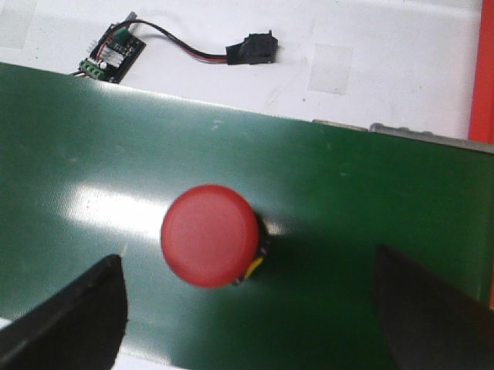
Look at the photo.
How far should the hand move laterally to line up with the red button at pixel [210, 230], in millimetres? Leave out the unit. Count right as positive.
-15
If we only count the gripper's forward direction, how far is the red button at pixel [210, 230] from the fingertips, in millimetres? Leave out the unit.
17
